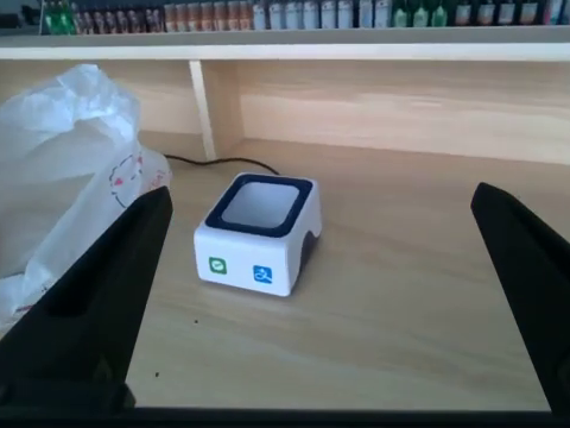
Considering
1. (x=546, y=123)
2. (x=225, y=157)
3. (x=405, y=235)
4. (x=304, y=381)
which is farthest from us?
(x=225, y=157)

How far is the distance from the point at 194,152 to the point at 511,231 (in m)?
0.610

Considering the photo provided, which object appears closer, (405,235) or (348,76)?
(405,235)

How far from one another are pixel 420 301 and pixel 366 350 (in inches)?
2.93

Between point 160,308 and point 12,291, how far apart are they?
12.0 centimetres

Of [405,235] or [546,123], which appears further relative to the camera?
[546,123]

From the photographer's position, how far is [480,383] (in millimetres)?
276

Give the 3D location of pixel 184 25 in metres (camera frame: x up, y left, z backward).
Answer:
(0.991, 0.525, -2.070)

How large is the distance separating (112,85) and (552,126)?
571 millimetres

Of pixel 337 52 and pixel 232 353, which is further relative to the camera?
pixel 337 52

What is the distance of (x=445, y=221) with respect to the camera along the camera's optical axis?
44.4 centimetres

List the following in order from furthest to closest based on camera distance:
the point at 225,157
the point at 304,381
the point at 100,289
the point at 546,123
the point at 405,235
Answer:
1. the point at 225,157
2. the point at 546,123
3. the point at 405,235
4. the point at 304,381
5. the point at 100,289

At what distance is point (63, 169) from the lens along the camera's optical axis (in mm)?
521

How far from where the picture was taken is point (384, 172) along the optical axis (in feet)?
1.821

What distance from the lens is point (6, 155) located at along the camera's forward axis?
0.491 meters

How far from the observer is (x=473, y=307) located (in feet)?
1.098

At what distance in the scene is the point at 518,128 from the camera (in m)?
0.539

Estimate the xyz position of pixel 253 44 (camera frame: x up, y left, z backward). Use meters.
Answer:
(0.224, 0.041, -0.518)

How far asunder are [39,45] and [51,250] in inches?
19.94

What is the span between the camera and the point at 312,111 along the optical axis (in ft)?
2.112

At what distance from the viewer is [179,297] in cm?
37.1

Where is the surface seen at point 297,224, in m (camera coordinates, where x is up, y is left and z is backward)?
(-0.010, -0.012, -0.353)

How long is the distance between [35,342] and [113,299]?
0.055 ft
